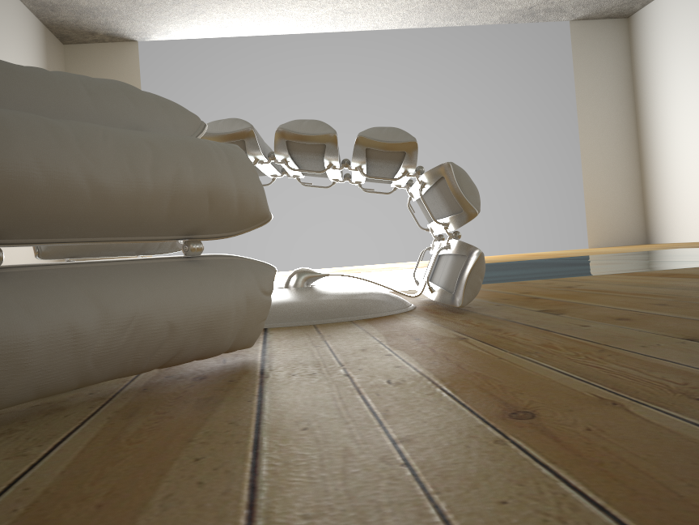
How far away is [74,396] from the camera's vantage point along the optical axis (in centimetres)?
79

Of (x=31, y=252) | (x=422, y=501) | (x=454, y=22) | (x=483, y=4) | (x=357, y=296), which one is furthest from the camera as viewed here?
(x=454, y=22)

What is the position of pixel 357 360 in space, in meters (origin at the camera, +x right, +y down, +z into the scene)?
(0.01, 0.12, 0.90)

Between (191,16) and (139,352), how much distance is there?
6404 mm

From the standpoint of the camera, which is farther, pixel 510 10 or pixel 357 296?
pixel 510 10

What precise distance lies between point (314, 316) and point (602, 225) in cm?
687

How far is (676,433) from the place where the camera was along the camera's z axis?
485mm

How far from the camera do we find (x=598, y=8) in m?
7.31

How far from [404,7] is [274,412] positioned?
6.72m

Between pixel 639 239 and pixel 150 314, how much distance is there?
25.3 feet

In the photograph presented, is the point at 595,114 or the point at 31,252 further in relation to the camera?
the point at 595,114

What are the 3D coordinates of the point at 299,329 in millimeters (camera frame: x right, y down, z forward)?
(-94, 125, 1350)

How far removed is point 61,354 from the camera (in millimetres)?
672

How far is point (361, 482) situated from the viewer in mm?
428

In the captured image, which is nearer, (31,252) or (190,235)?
(190,235)

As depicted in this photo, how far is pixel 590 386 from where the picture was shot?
650 mm

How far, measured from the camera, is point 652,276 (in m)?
2.15

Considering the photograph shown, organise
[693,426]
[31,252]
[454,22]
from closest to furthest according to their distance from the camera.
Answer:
1. [693,426]
2. [31,252]
3. [454,22]

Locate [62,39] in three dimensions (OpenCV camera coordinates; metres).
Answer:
(-2.83, -2.20, 6.93)

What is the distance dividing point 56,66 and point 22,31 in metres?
0.94

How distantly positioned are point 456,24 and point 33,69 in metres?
7.18

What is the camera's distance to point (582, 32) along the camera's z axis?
302 inches

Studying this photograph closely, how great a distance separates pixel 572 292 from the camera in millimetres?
1777
